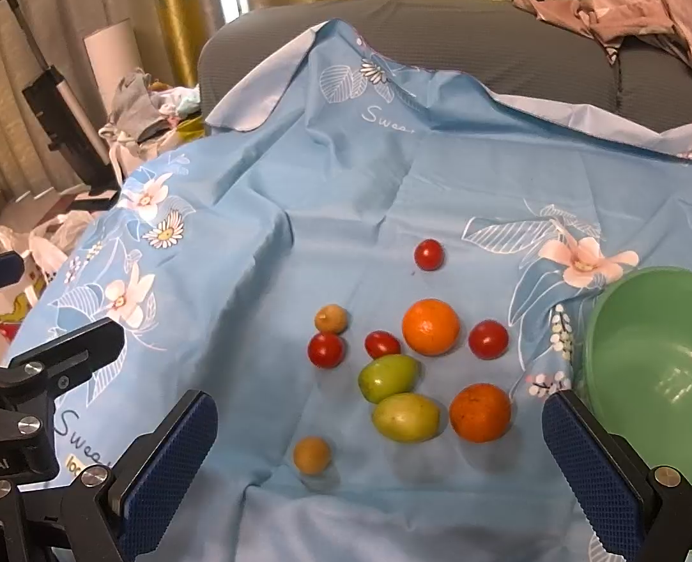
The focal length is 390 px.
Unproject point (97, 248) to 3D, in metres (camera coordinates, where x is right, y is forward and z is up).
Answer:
(-0.343, 0.463, 0.043)

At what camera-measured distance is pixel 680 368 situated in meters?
0.242

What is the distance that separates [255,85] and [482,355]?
0.583 metres

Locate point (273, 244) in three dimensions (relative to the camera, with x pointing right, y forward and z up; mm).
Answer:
(-73, 393, 36)

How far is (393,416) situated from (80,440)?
0.279m

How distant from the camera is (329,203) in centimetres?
41.3

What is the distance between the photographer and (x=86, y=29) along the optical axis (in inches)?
37.04

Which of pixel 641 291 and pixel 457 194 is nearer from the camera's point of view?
pixel 641 291

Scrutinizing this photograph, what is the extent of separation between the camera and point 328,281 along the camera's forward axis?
380mm

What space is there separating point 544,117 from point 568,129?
45 mm

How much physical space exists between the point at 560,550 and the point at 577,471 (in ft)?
0.572

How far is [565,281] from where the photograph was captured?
292 millimetres

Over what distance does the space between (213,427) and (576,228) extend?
15.48 inches

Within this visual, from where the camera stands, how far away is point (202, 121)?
2.436ft

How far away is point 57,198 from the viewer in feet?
4.955

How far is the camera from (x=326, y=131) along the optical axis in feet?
1.849

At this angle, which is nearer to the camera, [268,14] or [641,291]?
[641,291]

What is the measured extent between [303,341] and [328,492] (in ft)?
0.441

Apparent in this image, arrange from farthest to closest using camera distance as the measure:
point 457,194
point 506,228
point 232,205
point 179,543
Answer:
point 232,205 > point 457,194 > point 506,228 > point 179,543

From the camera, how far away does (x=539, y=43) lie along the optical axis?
0.484 m

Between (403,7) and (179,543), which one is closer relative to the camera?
(179,543)

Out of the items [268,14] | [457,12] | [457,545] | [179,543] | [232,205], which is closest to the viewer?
[457,545]

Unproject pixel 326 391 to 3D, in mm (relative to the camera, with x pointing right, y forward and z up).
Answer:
(-16, 297, -86)
